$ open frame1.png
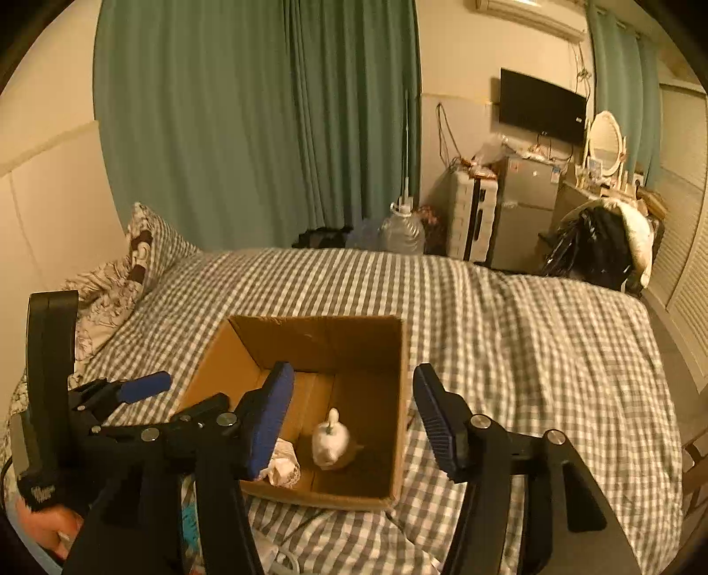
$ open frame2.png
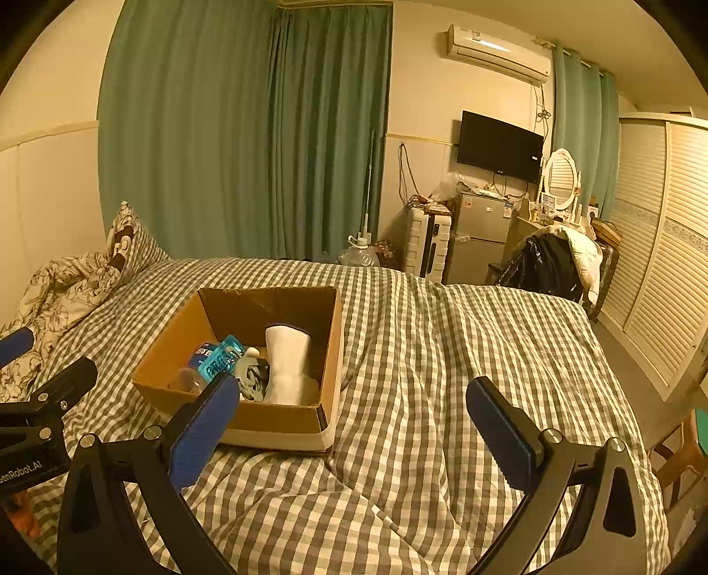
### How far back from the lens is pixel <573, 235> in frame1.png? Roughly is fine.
88 centimetres

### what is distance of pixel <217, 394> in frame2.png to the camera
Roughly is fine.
9 centimetres

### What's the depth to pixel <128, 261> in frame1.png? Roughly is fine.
50 centimetres

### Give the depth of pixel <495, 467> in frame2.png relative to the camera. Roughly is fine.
23 centimetres

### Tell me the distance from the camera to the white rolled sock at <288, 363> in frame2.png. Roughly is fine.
28 centimetres

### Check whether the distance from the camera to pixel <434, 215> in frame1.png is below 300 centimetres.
Yes

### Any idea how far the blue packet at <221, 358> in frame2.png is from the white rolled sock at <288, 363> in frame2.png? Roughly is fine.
10 centimetres

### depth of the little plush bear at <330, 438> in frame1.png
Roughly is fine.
23 centimetres

